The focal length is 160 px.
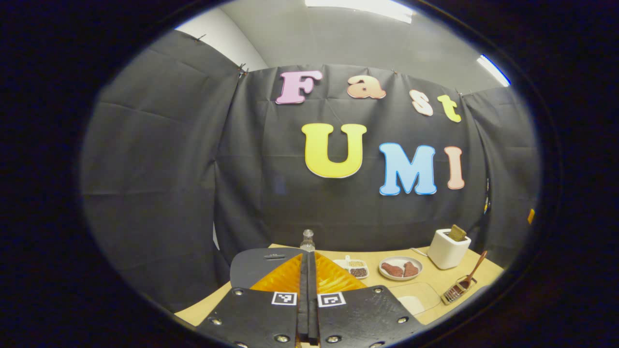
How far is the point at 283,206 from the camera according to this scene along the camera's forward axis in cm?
81.1

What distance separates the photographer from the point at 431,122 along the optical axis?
69.7 cm

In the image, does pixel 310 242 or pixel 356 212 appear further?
pixel 356 212

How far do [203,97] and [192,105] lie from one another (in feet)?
0.40

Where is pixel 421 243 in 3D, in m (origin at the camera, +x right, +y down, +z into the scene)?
(0.673, 0.462, 0.652)

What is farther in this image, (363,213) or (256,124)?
(256,124)

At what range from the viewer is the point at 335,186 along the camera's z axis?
0.78 meters

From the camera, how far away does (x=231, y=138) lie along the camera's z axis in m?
0.86

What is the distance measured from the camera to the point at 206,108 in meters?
0.73

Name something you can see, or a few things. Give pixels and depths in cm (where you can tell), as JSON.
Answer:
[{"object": "clear bottle", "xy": [307, 240]}, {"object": "spoon", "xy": [467, 281]}, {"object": "small divided dish", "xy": [355, 268], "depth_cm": 53.2}]

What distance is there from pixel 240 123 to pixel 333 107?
23.56 inches

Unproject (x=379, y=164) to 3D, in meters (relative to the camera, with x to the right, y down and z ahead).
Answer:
(0.368, -0.069, 0.749)

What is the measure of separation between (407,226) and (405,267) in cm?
29.2

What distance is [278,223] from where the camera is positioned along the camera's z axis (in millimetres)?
816

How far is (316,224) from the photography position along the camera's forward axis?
0.79 m

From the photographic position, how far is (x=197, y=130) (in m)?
0.70

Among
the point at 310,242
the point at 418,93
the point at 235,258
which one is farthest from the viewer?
the point at 418,93

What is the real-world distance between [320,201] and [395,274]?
1.808 ft
